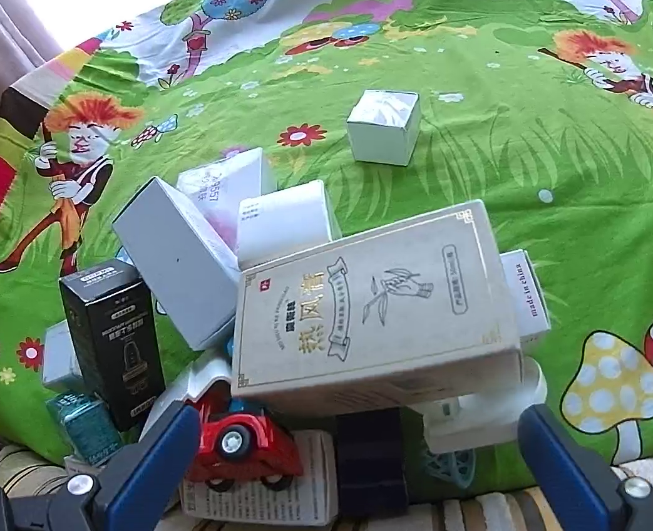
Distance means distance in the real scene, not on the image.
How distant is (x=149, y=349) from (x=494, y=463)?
18.4 centimetres

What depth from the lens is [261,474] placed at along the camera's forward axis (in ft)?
0.42

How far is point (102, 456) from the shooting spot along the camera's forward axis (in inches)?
6.40

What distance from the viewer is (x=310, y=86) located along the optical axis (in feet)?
1.12

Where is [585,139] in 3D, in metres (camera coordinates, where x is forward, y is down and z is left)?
(0.235, -0.100, -0.193)

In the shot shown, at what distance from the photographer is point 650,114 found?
236mm

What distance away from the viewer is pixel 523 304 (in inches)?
5.71

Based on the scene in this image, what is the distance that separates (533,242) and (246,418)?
0.18 m

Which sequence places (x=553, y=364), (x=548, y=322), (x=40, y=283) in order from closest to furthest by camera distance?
(x=548, y=322)
(x=553, y=364)
(x=40, y=283)

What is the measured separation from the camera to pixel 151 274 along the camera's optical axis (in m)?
0.17

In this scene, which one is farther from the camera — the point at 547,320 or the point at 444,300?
the point at 547,320

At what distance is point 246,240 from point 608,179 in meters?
0.24

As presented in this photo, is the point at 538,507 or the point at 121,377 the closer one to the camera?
the point at 538,507

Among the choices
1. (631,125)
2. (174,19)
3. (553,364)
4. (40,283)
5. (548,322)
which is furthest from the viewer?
(174,19)

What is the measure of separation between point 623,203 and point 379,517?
241 mm

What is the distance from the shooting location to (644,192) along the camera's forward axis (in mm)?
200

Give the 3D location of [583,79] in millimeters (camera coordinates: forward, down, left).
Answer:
(274, -183, -237)

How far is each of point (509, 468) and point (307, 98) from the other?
32.6 cm

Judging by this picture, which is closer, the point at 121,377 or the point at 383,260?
the point at 383,260

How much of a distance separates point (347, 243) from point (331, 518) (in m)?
0.11

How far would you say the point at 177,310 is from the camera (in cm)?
16.6

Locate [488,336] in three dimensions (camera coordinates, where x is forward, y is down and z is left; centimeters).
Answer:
(9.5, 1.9, -4.3)

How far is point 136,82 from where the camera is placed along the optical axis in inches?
17.43
